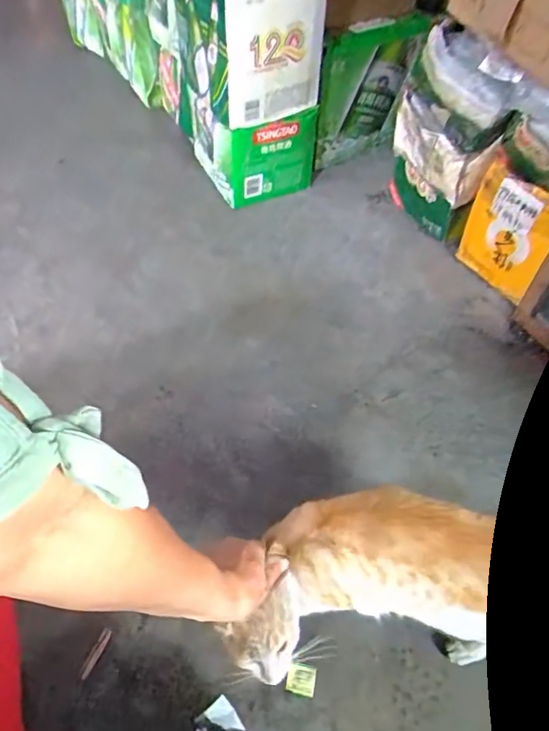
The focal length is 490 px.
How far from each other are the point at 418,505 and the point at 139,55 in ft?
4.602

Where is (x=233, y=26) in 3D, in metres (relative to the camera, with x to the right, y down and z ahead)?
(-0.077, -0.612, 0.907)

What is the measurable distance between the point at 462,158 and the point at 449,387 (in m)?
0.455

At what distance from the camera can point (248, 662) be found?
453 mm

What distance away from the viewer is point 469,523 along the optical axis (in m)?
0.490

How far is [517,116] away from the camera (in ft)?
2.869

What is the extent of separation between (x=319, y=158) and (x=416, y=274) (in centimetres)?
45.3

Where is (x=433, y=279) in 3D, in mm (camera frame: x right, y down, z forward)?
(328, -176, 1045)

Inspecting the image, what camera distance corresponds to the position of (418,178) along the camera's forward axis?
3.653 feet

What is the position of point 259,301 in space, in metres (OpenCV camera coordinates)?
(-0.034, -0.132, 1.024)

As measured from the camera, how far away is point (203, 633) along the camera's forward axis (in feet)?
2.122

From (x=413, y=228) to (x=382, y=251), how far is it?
0.388 ft

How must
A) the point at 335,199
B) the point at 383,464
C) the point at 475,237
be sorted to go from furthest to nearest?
1. the point at 335,199
2. the point at 475,237
3. the point at 383,464

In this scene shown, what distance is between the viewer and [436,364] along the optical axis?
3.099ft

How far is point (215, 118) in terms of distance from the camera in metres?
1.064

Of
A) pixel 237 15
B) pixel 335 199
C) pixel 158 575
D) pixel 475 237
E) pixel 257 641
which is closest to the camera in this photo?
pixel 158 575

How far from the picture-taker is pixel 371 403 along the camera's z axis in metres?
0.885

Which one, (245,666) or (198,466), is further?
(198,466)

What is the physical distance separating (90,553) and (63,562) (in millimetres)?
14

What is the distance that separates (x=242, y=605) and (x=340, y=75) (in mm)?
1134

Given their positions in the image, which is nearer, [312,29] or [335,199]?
[312,29]

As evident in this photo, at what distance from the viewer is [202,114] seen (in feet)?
3.687
